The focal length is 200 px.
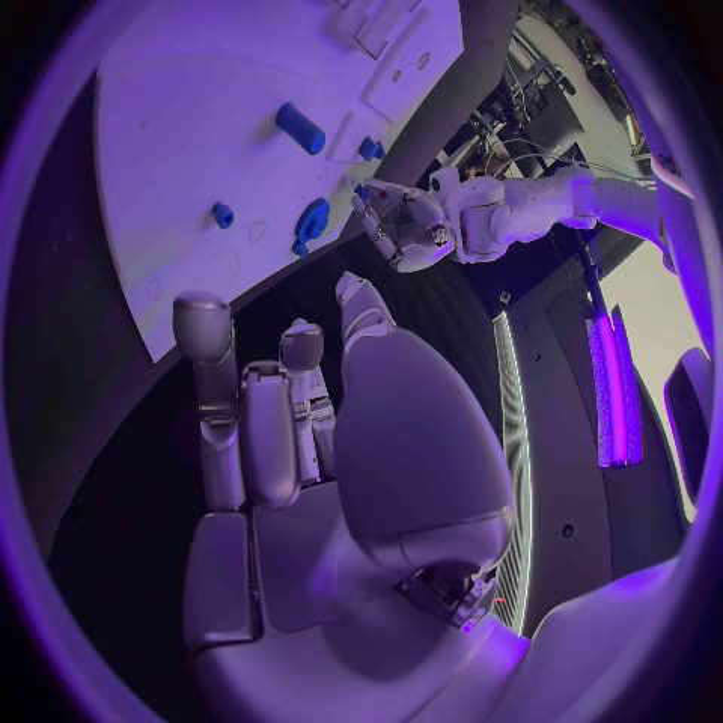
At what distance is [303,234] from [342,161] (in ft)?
0.32

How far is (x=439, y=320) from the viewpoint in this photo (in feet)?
4.99

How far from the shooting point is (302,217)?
0.24 metres

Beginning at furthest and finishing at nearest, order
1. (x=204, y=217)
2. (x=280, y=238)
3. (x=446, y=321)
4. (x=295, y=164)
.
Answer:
1. (x=446, y=321)
2. (x=280, y=238)
3. (x=295, y=164)
4. (x=204, y=217)

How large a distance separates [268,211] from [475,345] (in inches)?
87.51

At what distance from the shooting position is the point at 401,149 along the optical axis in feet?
1.09

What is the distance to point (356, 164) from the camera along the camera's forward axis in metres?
0.25

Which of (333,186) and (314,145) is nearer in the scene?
(314,145)

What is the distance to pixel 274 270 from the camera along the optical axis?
294 mm

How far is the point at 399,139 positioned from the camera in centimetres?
29.0

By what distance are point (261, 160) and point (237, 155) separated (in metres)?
0.03

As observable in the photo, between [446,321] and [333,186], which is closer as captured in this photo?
[333,186]

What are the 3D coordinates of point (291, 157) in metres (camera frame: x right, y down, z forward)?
(-0.059, -0.149, 0.145)

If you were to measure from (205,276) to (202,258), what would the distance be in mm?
24

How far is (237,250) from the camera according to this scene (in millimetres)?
181

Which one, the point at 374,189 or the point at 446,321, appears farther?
the point at 446,321

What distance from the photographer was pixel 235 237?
0.17 meters

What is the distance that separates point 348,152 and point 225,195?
165mm

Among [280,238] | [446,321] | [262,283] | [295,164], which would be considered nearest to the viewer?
[295,164]

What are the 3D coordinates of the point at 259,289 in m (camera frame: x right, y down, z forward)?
(-0.157, -0.092, 0.302)

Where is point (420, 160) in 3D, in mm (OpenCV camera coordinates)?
(192, -473, 471)

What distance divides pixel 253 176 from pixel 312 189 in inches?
4.19

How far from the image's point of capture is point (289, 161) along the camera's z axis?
0.486 ft
